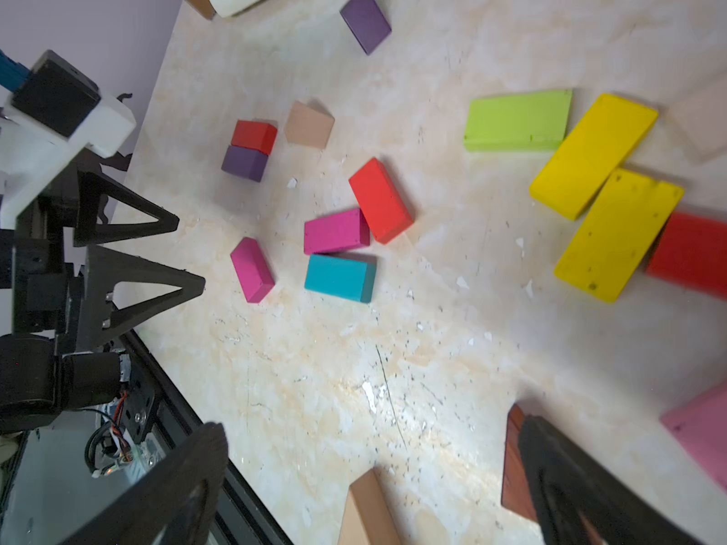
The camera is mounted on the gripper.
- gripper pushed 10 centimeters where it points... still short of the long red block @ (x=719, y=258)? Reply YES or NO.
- NO
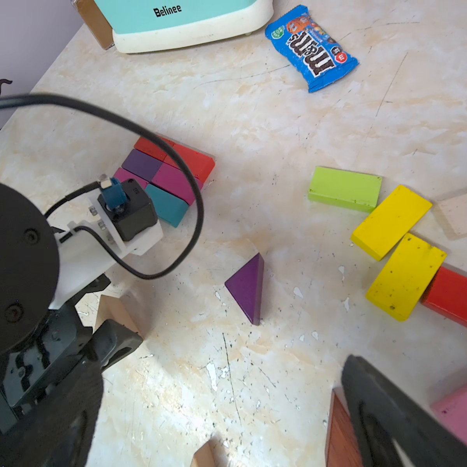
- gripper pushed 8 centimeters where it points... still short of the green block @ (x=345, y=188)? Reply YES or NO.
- YES
